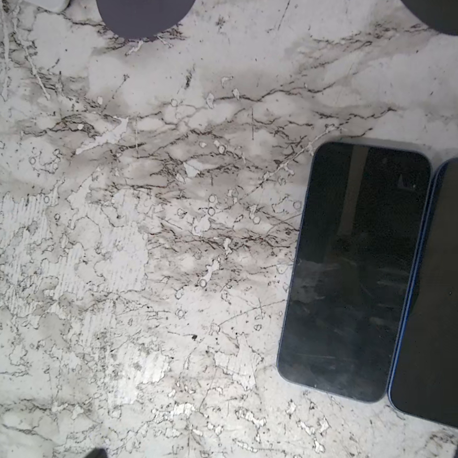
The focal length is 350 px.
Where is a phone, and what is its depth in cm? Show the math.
Position in the image: (368, 184)
Endpoints: (328, 391), (376, 147)
Size in the image = sqrt((376 - 328)^2 + (391 - 147)^2) = 249 px
Real size ≈ 14.5 cm
Distance from the camera = focal length * real size / size in the image = 350 * 14.5 / 249 = 20.4 cm
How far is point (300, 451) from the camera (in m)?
0.24
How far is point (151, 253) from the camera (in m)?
0.25
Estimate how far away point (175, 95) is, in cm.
24.7
